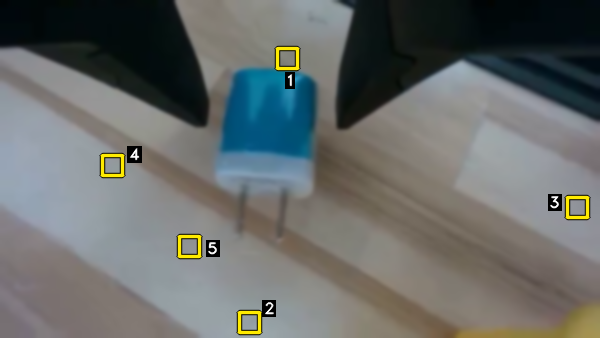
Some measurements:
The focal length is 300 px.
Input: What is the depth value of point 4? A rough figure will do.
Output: It's about 5 inches away.
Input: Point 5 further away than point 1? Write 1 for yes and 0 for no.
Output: 0
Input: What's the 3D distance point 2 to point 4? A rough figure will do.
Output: My estimate is 3 inches.
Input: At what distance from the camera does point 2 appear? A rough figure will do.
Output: The camera is 4 inches from point 2.
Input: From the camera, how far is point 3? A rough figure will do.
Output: Roughly 4 inches from the viewpoint.
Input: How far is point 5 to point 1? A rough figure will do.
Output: It comes to 3 inches.
